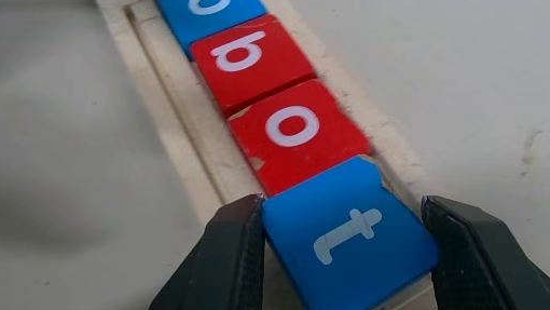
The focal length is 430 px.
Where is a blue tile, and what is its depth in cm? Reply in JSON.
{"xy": [349, 245], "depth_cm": 9.4}
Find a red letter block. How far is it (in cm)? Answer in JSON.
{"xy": [292, 135], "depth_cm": 12.0}
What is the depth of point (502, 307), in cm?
6.6
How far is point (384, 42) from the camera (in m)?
0.151
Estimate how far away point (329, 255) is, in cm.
9.2
